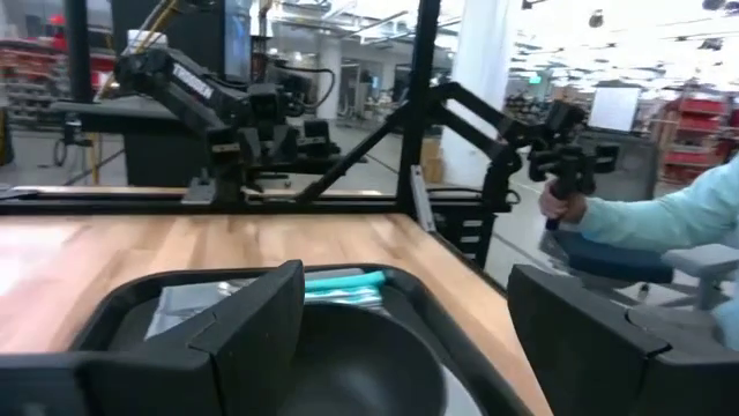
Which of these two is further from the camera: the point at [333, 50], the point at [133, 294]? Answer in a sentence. Comparing how far the point at [333, 50] and the point at [133, 294] are from the camera, the farther is the point at [333, 50].
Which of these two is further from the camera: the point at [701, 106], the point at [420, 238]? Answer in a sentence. Comparing how far the point at [701, 106] and the point at [420, 238] are from the camera, the farther is the point at [701, 106].
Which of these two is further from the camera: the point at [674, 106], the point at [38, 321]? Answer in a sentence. Comparing how far the point at [674, 106] and the point at [38, 321] are from the camera, the farther is the point at [674, 106].
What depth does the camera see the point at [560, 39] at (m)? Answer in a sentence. The point at [560, 39] sits 4.2 meters from the camera.
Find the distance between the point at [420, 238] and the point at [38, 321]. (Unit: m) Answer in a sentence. From the point at [420, 238] to the point at [38, 321] it is 0.5 meters.
